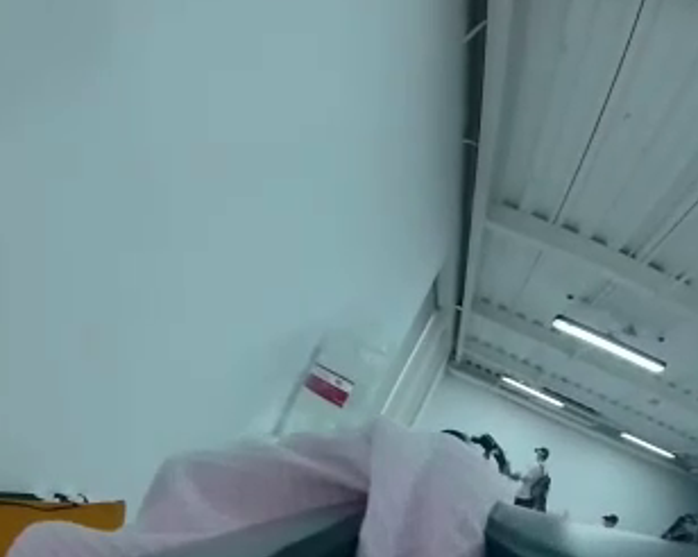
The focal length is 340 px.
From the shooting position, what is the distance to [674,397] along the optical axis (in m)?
2.71

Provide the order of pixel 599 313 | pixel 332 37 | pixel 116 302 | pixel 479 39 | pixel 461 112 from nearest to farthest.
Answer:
pixel 116 302 → pixel 332 37 → pixel 479 39 → pixel 461 112 → pixel 599 313

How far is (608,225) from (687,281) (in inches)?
30.30

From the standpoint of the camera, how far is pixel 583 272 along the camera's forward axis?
2409mm

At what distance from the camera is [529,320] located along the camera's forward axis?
3.59 metres

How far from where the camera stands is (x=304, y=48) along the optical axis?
727mm

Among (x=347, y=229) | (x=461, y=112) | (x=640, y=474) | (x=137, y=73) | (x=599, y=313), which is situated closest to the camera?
(x=137, y=73)

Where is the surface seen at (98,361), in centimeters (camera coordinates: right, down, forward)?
(-46.7, 13.7, 56.5)

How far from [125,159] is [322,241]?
65.5cm

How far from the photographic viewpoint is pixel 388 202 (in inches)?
55.27

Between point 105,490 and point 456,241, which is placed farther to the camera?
point 456,241

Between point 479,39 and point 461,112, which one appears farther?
point 461,112

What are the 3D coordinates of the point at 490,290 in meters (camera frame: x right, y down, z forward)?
(1.558, 0.115, 3.561)

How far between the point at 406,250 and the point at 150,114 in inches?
56.44

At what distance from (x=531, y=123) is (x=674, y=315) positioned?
2028mm

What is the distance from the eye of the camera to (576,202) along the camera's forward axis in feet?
6.35

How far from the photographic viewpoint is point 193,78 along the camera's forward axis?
55.4 cm

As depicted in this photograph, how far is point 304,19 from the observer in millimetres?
684

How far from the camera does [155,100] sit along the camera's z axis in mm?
514

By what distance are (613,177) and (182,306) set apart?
2.18 meters

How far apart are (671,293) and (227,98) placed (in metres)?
2.72

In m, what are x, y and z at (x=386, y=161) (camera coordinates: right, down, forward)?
(0.131, -0.439, 1.259)

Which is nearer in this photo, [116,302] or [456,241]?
[116,302]
